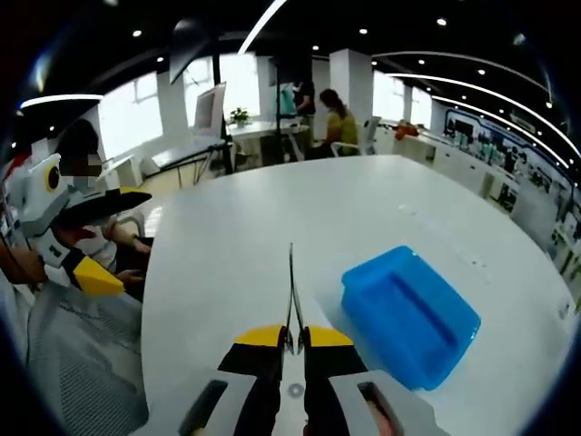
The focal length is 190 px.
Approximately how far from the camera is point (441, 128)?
159.78 inches

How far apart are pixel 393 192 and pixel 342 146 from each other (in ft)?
4.859

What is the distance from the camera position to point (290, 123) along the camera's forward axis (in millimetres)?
2144

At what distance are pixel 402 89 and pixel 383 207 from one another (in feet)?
21.001

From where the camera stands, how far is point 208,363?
16.9 centimetres

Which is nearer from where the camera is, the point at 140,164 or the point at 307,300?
the point at 307,300

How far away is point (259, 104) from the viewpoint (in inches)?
138.79

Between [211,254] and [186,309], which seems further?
[211,254]

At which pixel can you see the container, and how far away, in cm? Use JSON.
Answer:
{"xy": [408, 314], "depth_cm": 20.9}

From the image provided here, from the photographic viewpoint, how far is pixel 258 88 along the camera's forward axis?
129.80 inches

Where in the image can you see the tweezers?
[292,291]

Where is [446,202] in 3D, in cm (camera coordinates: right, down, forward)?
(50.2, -10.1, 47.5)

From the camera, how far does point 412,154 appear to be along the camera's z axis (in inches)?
100.54

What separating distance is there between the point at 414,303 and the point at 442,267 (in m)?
0.120

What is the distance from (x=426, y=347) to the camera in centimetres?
16.5

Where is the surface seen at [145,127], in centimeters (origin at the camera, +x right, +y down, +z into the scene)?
(-319.0, -228.3, 276.4)

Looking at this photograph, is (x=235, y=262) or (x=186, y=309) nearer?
(x=186, y=309)

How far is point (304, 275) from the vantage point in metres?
0.280

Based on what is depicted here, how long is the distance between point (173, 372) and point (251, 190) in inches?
18.72
